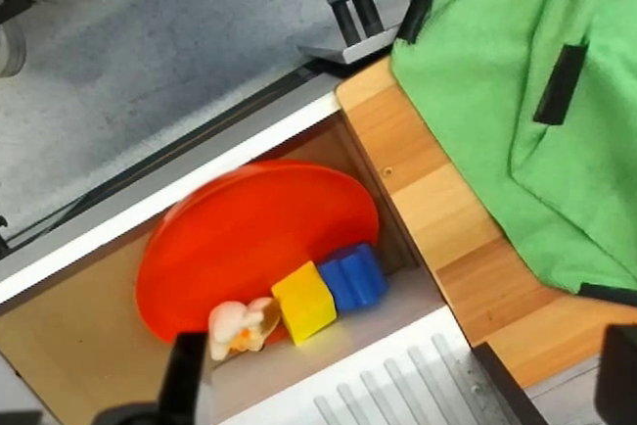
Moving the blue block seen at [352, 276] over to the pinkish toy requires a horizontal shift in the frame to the left.
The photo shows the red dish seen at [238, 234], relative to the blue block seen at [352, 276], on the left.
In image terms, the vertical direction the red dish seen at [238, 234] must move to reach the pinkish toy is down.
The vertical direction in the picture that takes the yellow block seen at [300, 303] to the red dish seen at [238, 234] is up.
